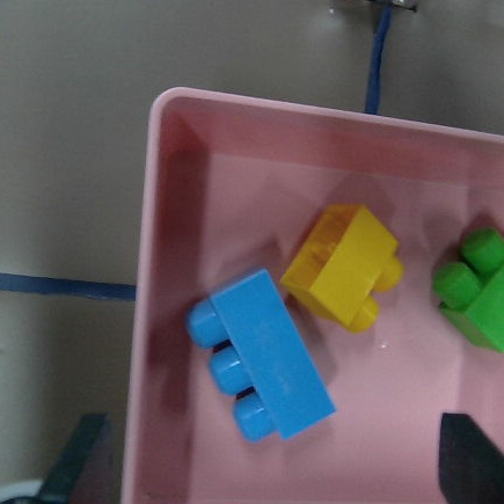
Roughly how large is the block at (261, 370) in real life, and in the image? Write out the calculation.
Physical size: about 9.7 cm
Opposite edges: (221, 289), (294, 434)
Size in the image = sqrt((294 - 221)^2 + (434 - 289)^2) = 162 px
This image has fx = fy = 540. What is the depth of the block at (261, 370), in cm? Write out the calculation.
Depth = focal length * physical size / size in the image = 540 * 9.7 / 162 = 32.3 cm
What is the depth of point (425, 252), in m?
0.370
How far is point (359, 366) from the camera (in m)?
0.361
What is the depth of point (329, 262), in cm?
32.1
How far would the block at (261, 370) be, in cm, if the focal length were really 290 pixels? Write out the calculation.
Depth = focal length * physical size / size in the image = 290 * 9.7 / 162 = 17.4 cm
